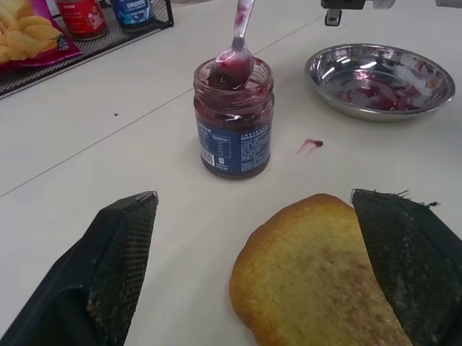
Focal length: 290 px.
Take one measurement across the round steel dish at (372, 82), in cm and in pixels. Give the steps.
Real size: about 13.6 cm
Edge pixels: (306, 75), (455, 91)
Size in the image = sqrt((455 - 306)^2 + (91 - 75)^2) = 150 px
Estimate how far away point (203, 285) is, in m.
0.174
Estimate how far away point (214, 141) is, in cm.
20.1
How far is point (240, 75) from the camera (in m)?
0.182
